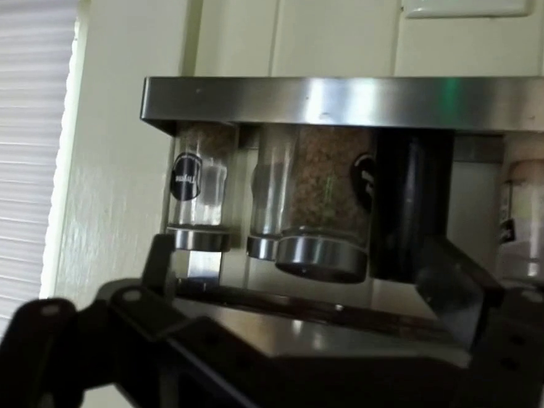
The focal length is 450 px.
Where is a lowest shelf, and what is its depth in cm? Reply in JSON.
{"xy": [255, 104], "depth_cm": 24.4}
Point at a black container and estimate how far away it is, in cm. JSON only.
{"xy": [410, 180], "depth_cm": 24.0}
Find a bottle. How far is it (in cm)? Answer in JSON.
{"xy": [330, 187], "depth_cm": 22.7}
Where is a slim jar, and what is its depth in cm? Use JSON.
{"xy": [270, 187], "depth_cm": 27.7}
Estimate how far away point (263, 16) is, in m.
0.340
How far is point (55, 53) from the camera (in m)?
0.514
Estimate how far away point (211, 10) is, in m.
0.354
